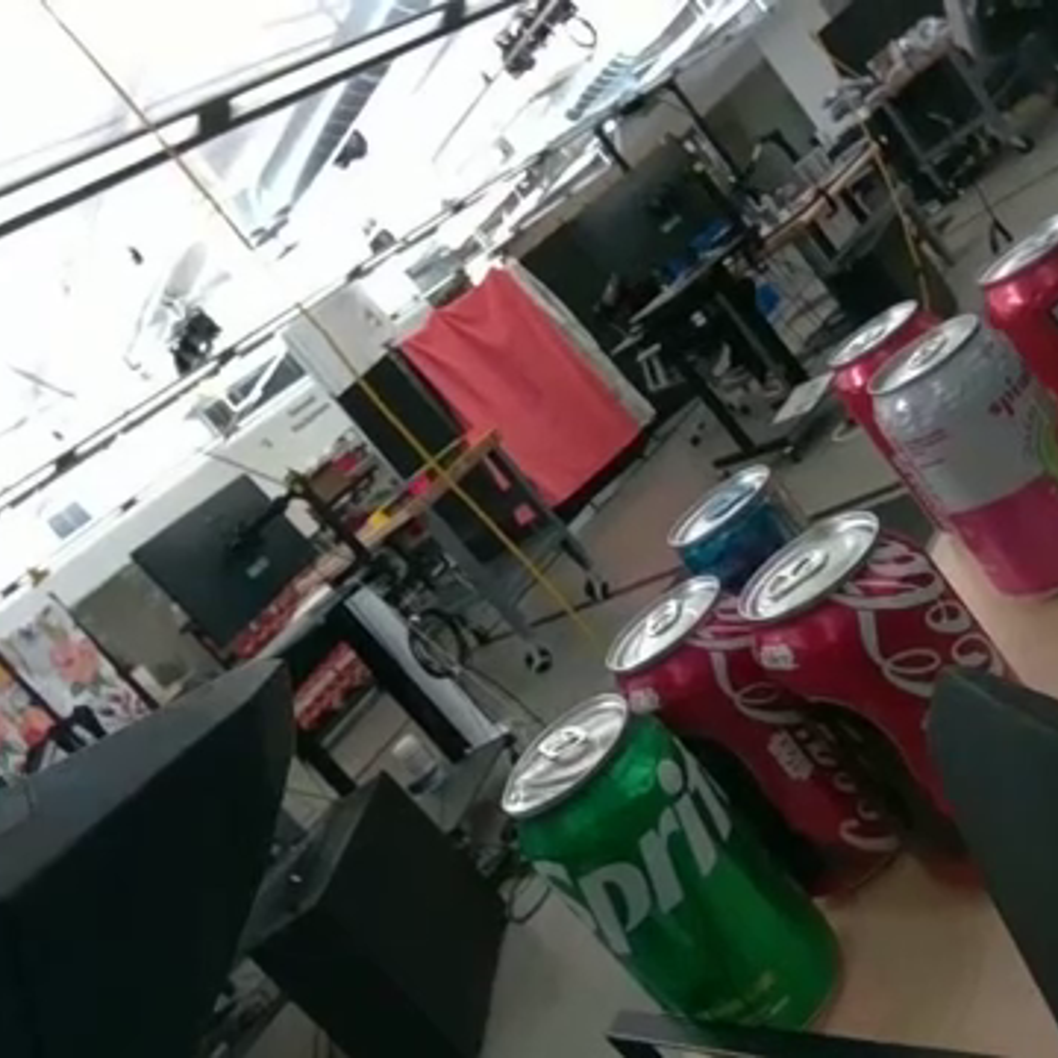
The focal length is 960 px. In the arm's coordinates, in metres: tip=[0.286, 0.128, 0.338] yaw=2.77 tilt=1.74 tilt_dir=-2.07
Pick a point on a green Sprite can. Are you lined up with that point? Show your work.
Green Sprite can: at (706, 921)
Spot straight below the gripper: below the picture
Error right in the picture ~ -0.043 m
Error up in the picture ~ 0.175 m
Picture right, in the arm's axes = (cos(yaw), sin(yaw)) = (cos(2.77), sin(2.77)) = (-0.932, 0.363)
Picture up, in the arm's axes = (-sin(yaw), cos(yaw)) = (-0.363, -0.932)
Move = error right * picture right + error up * picture up = -0.043 * (-0.932, 0.363) + 0.175 * (-0.363, -0.932) = (-0.023, -0.179) m
Target = tip + move = (0.286, 0.128) + (-0.023, -0.179) = (0.263, -0.051) m
Distance to move = sqrt((-0.023)**2 + (-0.179)**2) = 0.180 m
Lined up (within 0.02 m)? 0.180 >= 0.02, so no
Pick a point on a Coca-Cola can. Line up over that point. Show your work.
Coca-Cola can: at (680, 659)
Spot straight below the gripper: below the picture
Error right in the picture ~ -0.001 m
Error up in the picture ~ 0.224 m
Picture right, in the arm's axes = (cos(yaw), sin(yaw)) = (cos(2.77), sin(2.77)) = (-0.932, 0.363)
Picture up, in the arm's axes = (-sin(yaw), cos(yaw)) = (-0.363, -0.932)
Move = error right * picture right + error up * picture up = -0.001 * (-0.932, 0.363) + 0.224 * (-0.363, -0.932) = (-0.080, -0.209) m
Target = tip + move = (0.286, 0.128) + (-0.080, -0.209) = (0.206, -0.081) m
Distance to move = sqrt((-0.080)**2 + (-0.209)**2) = 0.224 m
Lined up before the move (within 0.02 m)? 0.224 >= 0.02, so no
